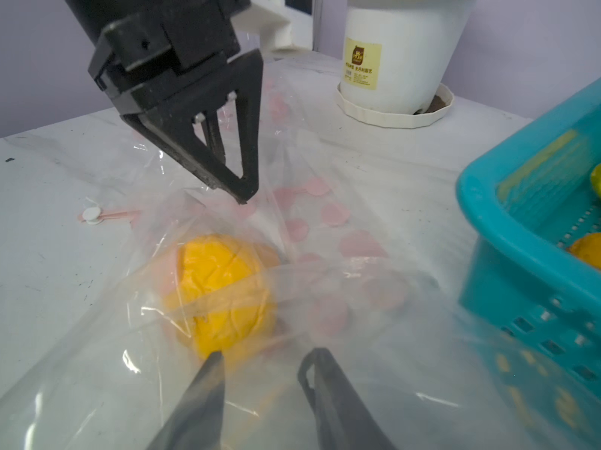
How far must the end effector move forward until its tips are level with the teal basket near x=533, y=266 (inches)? 0.2 inches
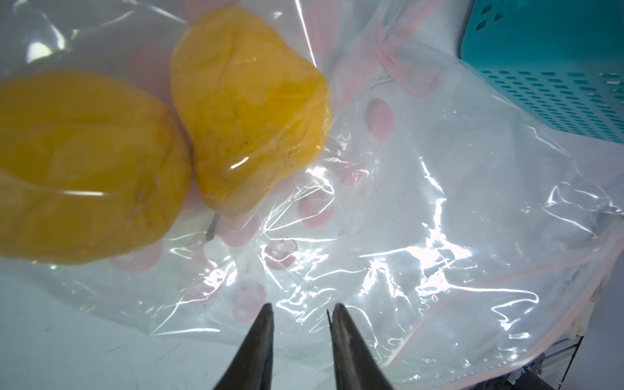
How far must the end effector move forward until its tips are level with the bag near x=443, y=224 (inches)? 5.1 inches
